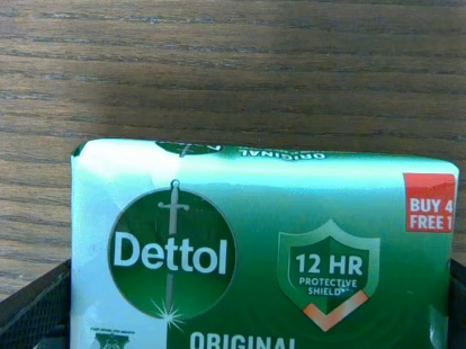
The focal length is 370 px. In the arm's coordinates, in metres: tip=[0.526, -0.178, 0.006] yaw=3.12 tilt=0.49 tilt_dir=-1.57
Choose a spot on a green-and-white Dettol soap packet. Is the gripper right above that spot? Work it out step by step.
Green-and-white Dettol soap packet: at (251, 248)
Going straight down, the gripper lands at: (244, 276)
Gap right in the image: about 0.002 m
Gap up in the image: about 0.012 m
Image right, in the arm's axes = (cos(yaw), sin(yaw)) = (cos(3.12), sin(3.12)) = (-1.000, 0.022)
Image up, in the arm's axes = (-sin(yaw), cos(yaw)) = (-0.022, -1.000)
Move = gap right * image right + gap up * image up = 0.002 * (-1.000, 0.022) + 0.012 * (-0.022, -1.000) = (-0.002, -0.012) m
Goal = tip + move = (0.526, -0.178) + (-0.002, -0.012) = (0.524, -0.190) m
Distance to move = sqrt((-0.002)^2 + (-0.012)^2) = 0.012 m
Lined up (within 0.02 m)? 0.012 < 0.02, so yes
